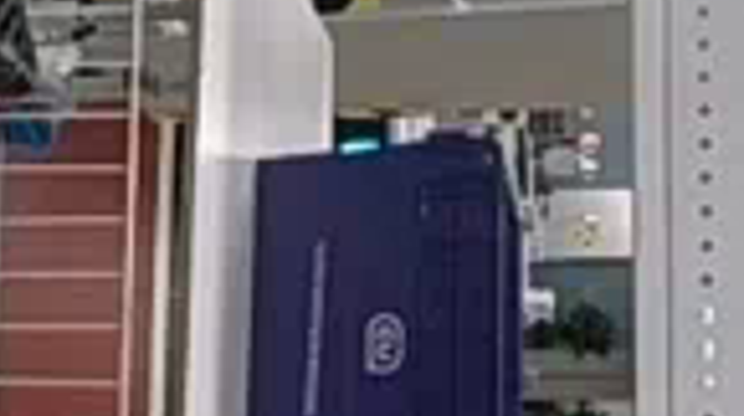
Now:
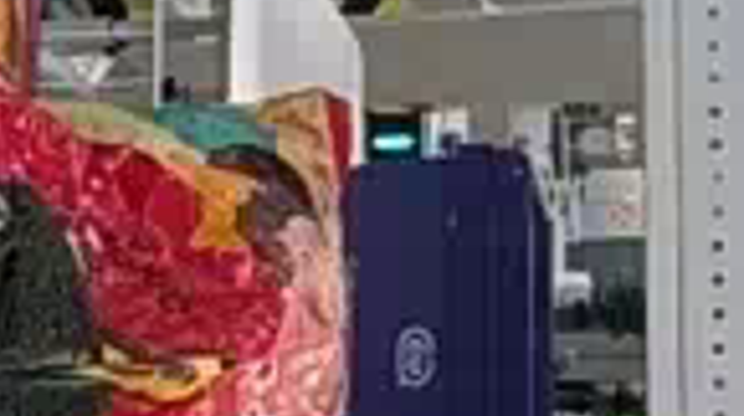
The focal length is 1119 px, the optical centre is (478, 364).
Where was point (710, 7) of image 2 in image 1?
out of view
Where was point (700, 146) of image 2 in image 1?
[687, 79]
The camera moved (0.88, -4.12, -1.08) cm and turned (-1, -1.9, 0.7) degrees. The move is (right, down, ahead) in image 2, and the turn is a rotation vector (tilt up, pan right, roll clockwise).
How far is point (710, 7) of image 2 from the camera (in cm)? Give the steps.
Match in image 1: out of view, so can't triangulate
Estimated depth ≈ 53.7 cm
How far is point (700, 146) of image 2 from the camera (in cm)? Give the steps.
Match in image 1: (687, 79)
Lens distortion: small
Without the rotation = (687, 79) rotated by (1, 1.9, -0.7) degrees = (723, 53)
Parallax in y = 53 - 146 = -93 px
Pixels from centre = 53 - 364 = -311 px
Depth = (focal length · move down - pixels from centre · move ahead) / parallax = (1119 · (-4.12) - (-311) · (-1.08)) / (-93) = (-4610.28 - 335.88) / (-93) = -4946.16 / (-93) = 53.2 cm
